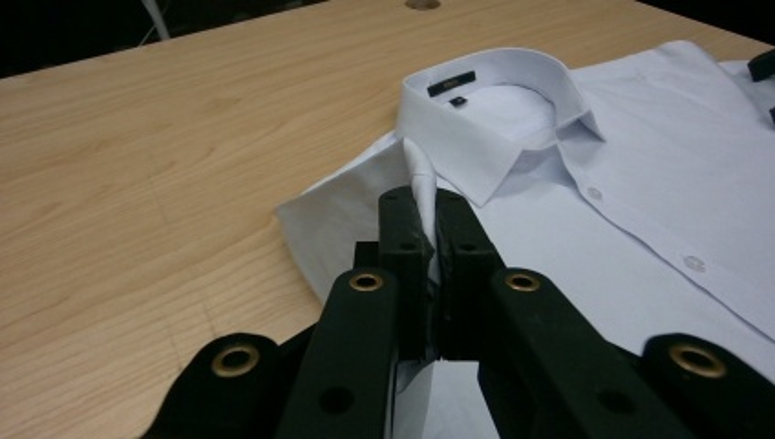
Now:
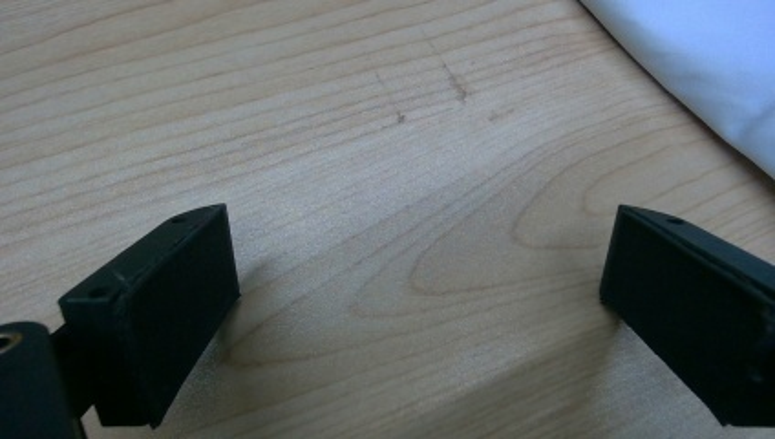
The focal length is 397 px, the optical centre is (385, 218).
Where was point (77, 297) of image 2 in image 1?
on the gripper
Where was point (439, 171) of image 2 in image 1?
hidden
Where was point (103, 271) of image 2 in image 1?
on the gripper
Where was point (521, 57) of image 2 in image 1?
[258, 314]
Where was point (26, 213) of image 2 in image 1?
out of view
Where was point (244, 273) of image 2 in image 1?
out of view
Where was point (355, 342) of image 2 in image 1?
out of view
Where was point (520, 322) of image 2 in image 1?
out of view
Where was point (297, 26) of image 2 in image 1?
[131, 312]
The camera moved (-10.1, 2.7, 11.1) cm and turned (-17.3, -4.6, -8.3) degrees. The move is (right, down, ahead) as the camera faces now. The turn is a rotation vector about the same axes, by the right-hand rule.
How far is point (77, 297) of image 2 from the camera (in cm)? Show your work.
Match in image 1: it moves with the camera, so can't triangulate
Estimated depth ≈ 5.6 cm
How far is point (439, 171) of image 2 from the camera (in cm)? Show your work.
Match in image 1: hidden, so can't triangulate
Estimated depth ≈ 11.0 cm
